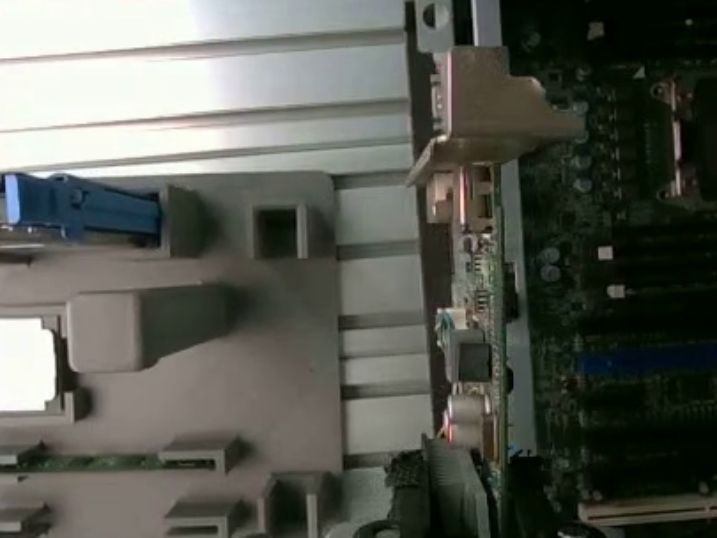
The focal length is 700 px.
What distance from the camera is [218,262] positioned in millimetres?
401

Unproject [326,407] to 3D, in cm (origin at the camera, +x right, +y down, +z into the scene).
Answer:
(-1.7, 7.8, 39.6)

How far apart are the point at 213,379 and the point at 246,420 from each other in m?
0.030

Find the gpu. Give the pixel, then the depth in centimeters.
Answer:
[464,363], 15.1 centimeters

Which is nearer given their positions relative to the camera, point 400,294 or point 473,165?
point 473,165

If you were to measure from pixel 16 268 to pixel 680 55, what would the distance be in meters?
0.384

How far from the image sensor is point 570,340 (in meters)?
0.368

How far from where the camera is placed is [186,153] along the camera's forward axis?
1.334 ft

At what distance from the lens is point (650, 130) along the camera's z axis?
0.362 meters

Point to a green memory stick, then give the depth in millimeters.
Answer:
[103,462], 389 millimeters

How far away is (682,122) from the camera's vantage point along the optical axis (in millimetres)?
358

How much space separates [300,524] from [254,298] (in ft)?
0.414

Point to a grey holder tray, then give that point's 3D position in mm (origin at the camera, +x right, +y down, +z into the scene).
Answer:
(218,432), at (-78, 93, 401)

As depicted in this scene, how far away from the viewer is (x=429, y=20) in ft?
0.795

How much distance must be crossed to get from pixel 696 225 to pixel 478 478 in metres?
0.277

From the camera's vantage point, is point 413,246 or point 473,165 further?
point 413,246

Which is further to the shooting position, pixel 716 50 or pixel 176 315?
pixel 716 50

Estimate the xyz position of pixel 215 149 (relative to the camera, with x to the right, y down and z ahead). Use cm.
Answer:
(-8.0, -6.7, 40.5)

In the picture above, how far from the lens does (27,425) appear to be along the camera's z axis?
406 mm

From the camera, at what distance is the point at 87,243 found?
320 mm
